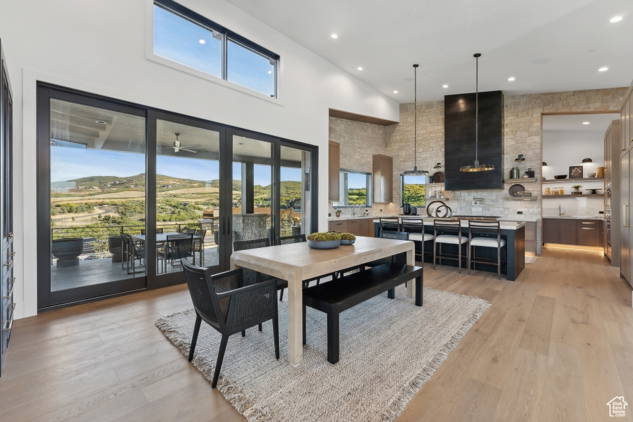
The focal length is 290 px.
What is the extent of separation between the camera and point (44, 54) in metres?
2.87

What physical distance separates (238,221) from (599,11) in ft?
20.2

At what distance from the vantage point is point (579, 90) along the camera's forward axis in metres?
6.65

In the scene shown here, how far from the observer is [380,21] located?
4668mm

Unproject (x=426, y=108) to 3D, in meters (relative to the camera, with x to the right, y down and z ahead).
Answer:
(3.13, -2.91, 8.22)

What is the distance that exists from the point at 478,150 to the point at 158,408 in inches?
311

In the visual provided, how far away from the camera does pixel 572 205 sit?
8.35 metres

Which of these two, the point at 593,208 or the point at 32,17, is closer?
the point at 32,17

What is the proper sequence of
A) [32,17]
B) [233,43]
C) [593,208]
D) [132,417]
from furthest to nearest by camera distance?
1. [593,208]
2. [233,43]
3. [32,17]
4. [132,417]

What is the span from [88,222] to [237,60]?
318 centimetres

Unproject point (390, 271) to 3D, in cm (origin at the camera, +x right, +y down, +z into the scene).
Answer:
(77, 63, 303)

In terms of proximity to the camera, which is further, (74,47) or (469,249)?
(469,249)

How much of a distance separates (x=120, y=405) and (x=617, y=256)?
7204 millimetres

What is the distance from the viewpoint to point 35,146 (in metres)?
2.84

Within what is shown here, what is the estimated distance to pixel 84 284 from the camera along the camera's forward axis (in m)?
3.23

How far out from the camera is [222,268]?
178 inches

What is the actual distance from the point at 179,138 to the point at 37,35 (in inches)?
63.0

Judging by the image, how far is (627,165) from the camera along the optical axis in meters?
3.88

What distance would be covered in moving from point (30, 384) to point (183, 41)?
160 inches

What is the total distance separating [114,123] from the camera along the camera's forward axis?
3449 mm

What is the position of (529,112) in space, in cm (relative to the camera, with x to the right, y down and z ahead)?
(516, -239, 701)

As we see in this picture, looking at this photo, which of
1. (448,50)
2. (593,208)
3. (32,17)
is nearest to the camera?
(32,17)

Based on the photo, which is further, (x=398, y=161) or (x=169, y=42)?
(x=398, y=161)
